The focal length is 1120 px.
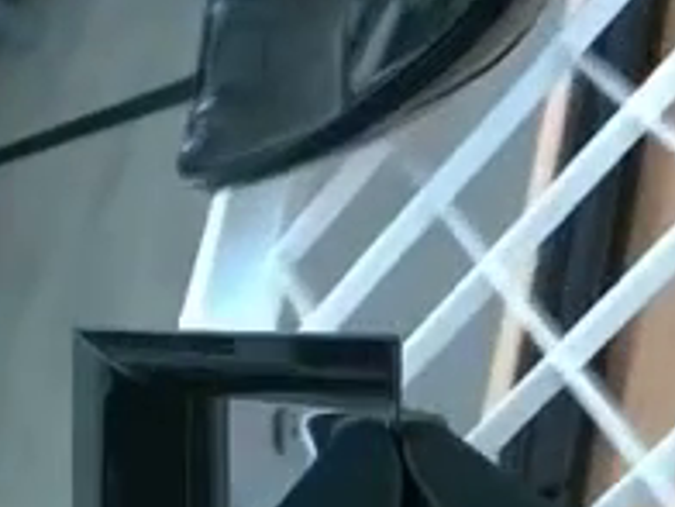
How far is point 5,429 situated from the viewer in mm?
2344

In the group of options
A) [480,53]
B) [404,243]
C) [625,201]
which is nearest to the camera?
[480,53]

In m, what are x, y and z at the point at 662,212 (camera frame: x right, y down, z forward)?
(0.101, -0.013, 0.352)

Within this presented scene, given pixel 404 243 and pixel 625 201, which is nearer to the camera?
pixel 404 243

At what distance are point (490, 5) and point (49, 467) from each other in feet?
6.911

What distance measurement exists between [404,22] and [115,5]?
2.817 metres

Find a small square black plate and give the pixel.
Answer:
[218,401]

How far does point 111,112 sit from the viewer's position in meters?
2.635

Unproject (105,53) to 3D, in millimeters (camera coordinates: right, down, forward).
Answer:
(-586, -500, 2796)

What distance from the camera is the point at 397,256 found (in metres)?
0.231

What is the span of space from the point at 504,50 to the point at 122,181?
2289mm

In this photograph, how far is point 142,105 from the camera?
2528 mm

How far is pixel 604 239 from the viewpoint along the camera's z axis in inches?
13.82

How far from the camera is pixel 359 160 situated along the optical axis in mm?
233

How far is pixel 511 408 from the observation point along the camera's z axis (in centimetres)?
18.3

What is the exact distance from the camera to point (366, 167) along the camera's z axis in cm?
23.2

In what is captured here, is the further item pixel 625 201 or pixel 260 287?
pixel 625 201

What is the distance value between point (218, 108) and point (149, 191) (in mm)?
2123
